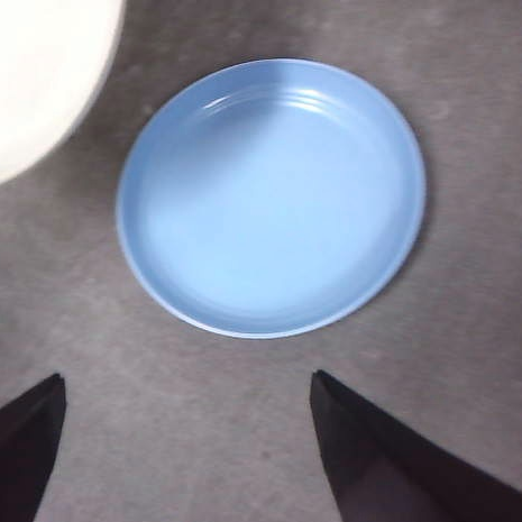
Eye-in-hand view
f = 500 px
Quick one: is the blue plate located at (272, 190) right or left of the gripper in the frame?

right

Would advancing the gripper 300 mm along its pointing direction leave the fingertips short of the point level with the blue plate located at (272, 190)?

no

